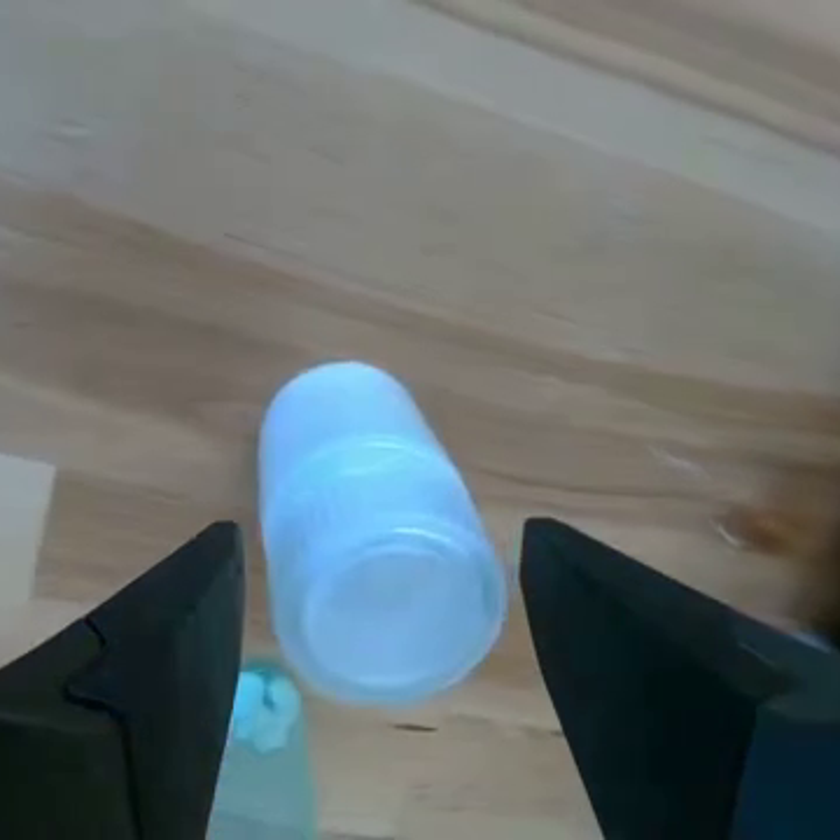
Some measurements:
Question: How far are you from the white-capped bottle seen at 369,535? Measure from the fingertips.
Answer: 1.3cm

